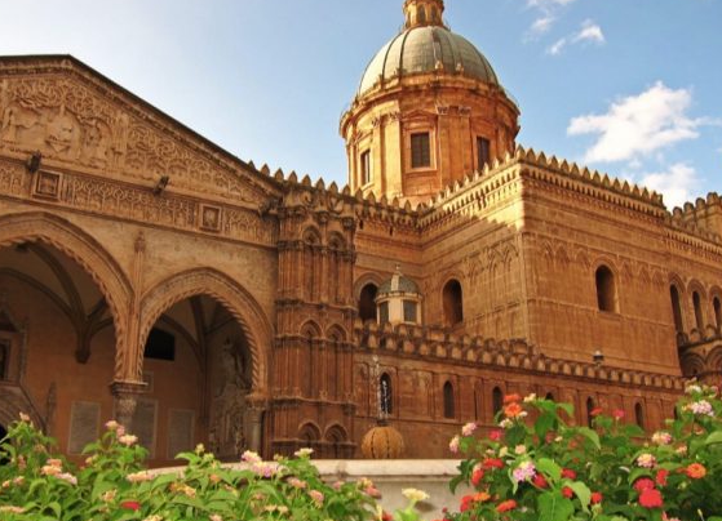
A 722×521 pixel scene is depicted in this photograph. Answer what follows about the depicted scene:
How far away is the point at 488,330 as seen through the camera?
31370 mm

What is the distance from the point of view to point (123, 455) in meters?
5.46

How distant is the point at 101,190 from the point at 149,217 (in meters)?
1.29

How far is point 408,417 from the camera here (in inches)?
912

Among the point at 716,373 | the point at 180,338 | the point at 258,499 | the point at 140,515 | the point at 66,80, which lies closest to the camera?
the point at 140,515

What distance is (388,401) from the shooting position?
906 inches

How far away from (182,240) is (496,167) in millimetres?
16697

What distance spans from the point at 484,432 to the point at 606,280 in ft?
40.4

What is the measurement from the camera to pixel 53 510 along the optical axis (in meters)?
4.53

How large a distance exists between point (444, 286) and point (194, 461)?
29807mm

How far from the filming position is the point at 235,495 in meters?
4.46

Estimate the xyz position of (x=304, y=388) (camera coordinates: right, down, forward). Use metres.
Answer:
(-1.42, 3.22, 19.88)

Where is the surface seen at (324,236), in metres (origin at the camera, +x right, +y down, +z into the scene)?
(-0.98, -0.64, 21.60)

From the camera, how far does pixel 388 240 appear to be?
117 feet

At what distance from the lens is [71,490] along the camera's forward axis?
506cm

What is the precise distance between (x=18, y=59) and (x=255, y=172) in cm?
628

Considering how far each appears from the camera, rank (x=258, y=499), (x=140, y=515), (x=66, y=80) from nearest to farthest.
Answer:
(x=140, y=515) → (x=258, y=499) → (x=66, y=80)

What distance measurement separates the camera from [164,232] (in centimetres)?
1978

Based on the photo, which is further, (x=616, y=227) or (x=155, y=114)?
(x=616, y=227)

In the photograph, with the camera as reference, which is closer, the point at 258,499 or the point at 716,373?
the point at 258,499

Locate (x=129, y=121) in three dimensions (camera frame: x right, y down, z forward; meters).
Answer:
(-5.82, -3.49, 20.16)

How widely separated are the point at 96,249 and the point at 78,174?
6.07 ft
